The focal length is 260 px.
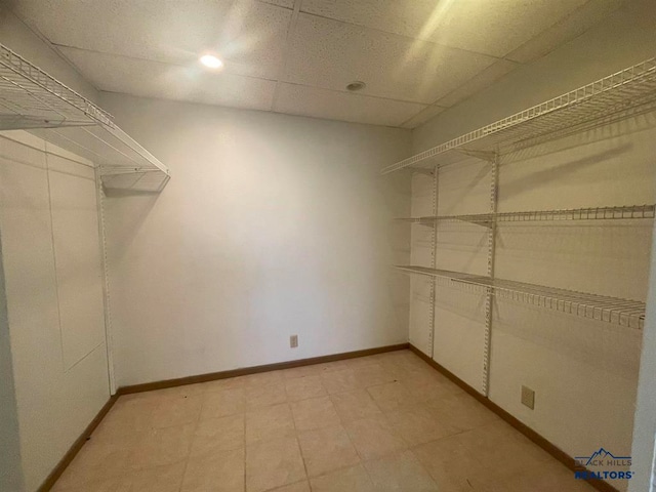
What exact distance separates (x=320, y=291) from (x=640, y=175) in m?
2.12

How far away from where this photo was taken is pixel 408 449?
1549mm

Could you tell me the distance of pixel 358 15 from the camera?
120cm

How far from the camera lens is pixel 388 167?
238cm

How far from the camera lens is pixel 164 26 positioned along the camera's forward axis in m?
1.26

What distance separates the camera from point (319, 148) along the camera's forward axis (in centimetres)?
239

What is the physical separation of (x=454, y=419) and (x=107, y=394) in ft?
8.29

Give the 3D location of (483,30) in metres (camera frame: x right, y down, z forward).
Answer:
(0.77, -1.07, 1.28)

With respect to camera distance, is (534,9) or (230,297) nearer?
(534,9)

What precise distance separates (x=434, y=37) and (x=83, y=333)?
271 cm

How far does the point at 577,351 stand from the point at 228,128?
2.76m

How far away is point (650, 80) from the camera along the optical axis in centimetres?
94

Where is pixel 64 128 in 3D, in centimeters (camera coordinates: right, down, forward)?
(-120, -53, 117)

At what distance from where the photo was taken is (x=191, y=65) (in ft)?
5.16

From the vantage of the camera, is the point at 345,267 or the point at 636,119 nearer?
the point at 636,119

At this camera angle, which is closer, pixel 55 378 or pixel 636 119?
pixel 636 119

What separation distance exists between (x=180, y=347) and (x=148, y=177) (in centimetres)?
140

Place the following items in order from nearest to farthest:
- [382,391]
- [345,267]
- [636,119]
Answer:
1. [636,119]
2. [382,391]
3. [345,267]

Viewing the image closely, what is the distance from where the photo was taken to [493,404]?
6.07 ft

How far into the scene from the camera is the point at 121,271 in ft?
6.61

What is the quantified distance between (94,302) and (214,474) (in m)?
1.39

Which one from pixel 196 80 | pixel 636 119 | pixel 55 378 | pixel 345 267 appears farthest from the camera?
pixel 345 267

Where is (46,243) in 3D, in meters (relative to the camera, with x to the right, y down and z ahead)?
(-1.51, -0.01, 1.39)
